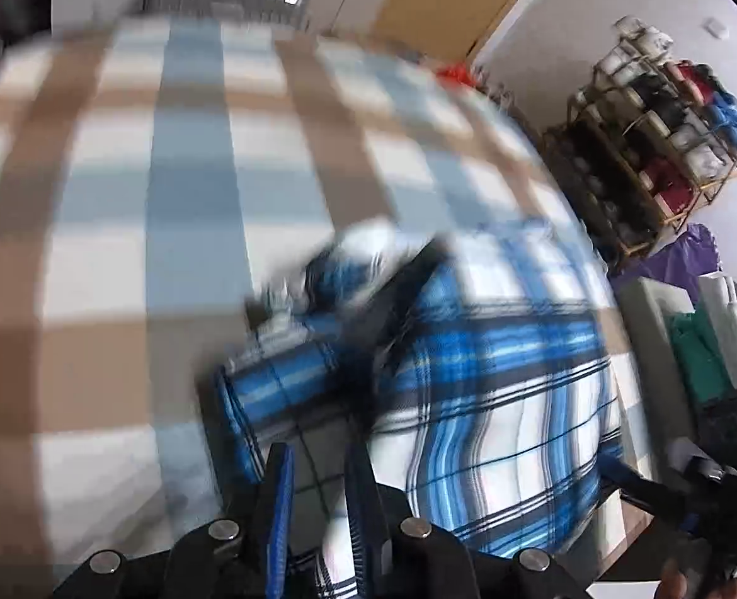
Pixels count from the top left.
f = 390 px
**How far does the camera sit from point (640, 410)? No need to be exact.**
I'd estimate 366 mm.

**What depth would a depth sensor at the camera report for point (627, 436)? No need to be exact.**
329 mm, roughly.

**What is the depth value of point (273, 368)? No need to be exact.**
Around 158 mm.

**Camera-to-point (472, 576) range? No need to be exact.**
About 56 mm.

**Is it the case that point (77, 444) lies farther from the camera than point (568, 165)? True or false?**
False.

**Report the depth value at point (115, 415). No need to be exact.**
Estimated at 144 mm.

